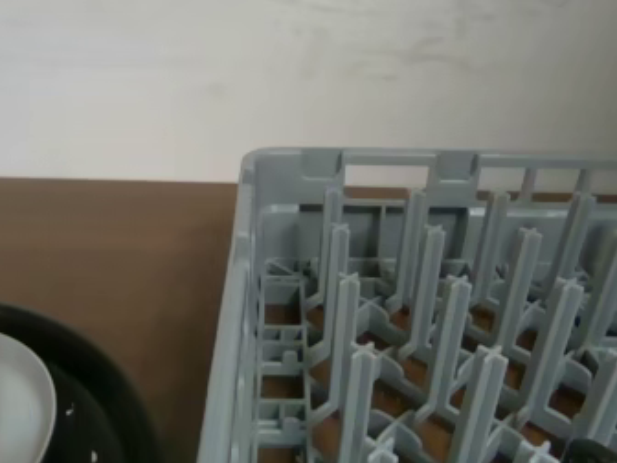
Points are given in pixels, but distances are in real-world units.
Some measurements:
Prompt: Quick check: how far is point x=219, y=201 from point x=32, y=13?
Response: approx. 251 millimetres

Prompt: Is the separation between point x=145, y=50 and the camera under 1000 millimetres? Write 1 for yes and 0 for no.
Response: 1

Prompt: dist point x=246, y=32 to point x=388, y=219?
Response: approx. 241 millimetres

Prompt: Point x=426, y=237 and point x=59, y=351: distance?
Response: approx. 228 millimetres

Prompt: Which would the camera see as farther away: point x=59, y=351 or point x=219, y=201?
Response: point x=219, y=201

